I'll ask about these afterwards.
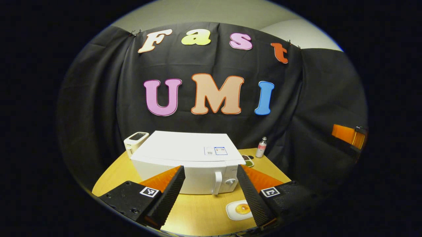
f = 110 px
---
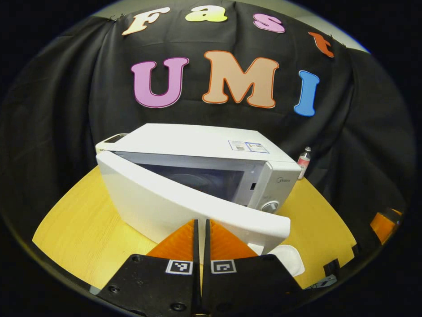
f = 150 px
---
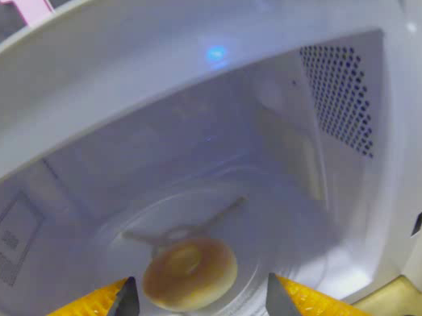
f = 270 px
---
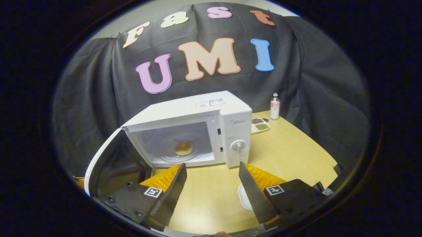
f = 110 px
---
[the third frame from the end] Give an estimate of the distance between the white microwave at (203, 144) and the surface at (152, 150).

0.105 metres

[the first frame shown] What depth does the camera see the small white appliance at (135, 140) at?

0.530 metres

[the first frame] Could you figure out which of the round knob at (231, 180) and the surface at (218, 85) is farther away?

The surface at (218, 85)

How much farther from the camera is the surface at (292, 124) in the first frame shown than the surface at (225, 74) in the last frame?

0.139 metres

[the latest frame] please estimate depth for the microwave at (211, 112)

0.277 metres

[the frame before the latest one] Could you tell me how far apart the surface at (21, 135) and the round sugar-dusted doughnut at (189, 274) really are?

0.170 metres

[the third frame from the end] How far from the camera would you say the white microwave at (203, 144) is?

0.293 metres

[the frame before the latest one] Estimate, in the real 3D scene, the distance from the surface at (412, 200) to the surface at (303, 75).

0.100 metres

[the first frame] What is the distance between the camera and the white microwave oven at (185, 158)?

0.315 metres

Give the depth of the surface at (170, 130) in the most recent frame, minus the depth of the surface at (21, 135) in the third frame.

0.522 metres

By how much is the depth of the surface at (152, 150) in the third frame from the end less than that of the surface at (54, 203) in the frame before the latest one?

0.052 metres

